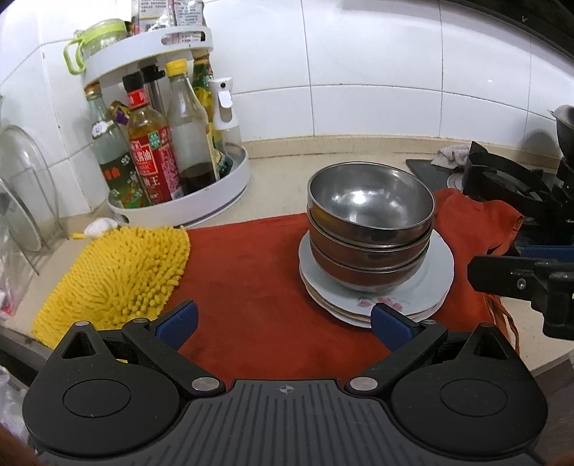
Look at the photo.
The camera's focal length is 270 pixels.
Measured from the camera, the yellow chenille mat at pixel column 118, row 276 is 12.5 inches away.
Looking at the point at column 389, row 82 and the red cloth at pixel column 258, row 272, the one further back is the point at column 389, row 82.
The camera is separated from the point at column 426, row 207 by 8.1 inches.
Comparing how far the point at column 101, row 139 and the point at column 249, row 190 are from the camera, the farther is the point at column 249, row 190.
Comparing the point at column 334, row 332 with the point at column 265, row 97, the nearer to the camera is the point at column 334, row 332.
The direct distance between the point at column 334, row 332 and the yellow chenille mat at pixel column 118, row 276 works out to 11.4 inches.
